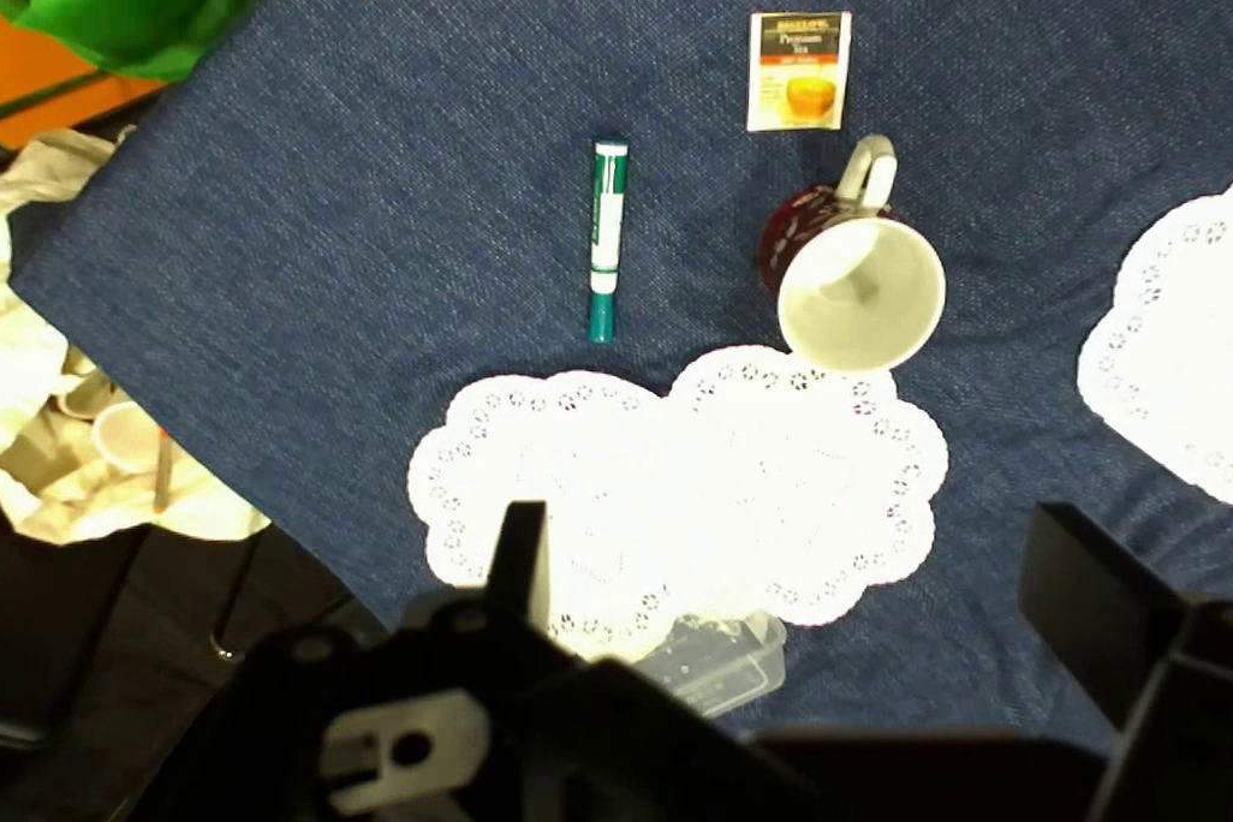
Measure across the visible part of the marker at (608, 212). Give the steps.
Physical size ≈ 13.3 cm
Endpoints: (604, 342), (611, 140)
Size in pixels = sqrt((611 - 604)^2 + (342 - 140)^2) = 202 px
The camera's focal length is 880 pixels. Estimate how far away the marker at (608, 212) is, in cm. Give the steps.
Depth = focal length * physical size / size in pixels = 880 * 13.3 / 202 = 57.9 cm
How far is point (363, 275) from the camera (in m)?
0.583
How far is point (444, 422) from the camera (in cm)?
63.6
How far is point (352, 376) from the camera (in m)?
0.617
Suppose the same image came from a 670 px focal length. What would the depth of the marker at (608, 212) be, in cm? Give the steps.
Depth = focal length * physical size / size in pixels = 670 * 13.3 / 202 = 44.1 cm
